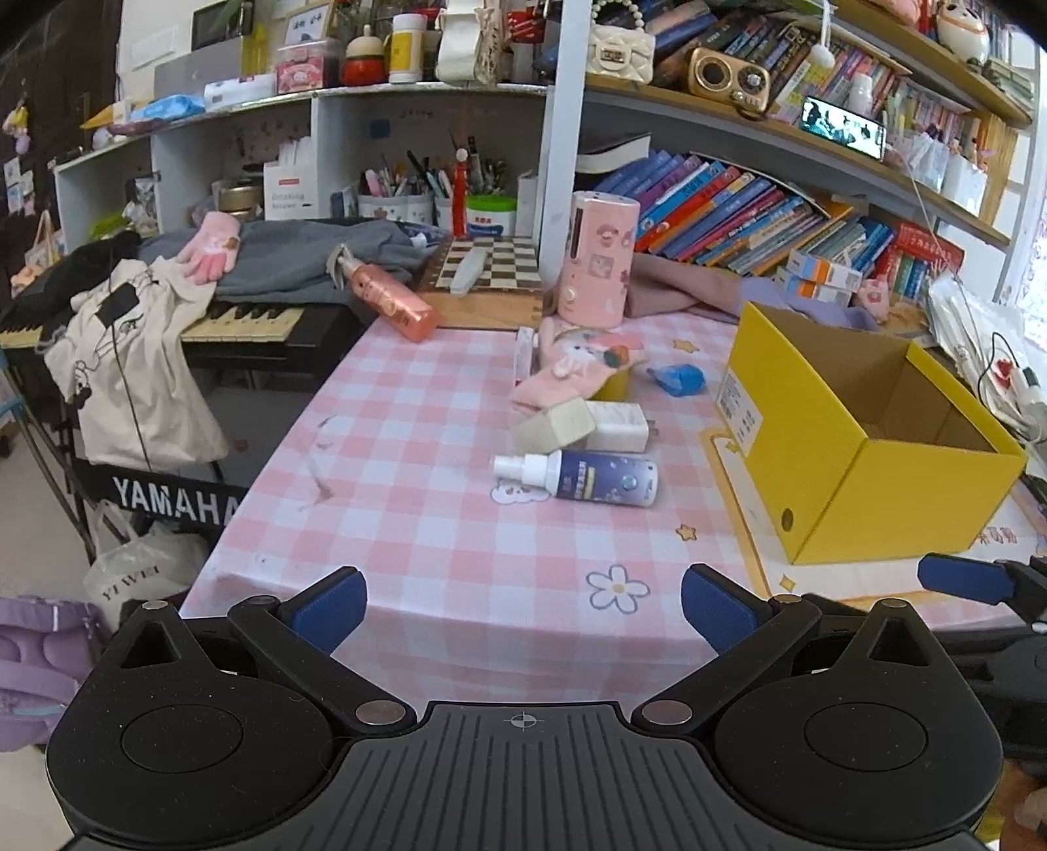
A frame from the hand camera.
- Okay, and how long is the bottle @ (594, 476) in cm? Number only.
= 11.2
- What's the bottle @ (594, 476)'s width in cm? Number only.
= 3.2
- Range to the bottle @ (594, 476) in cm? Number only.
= 32.2
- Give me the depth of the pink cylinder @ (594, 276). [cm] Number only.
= 53.1
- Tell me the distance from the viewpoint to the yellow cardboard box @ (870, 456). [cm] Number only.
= 24.0
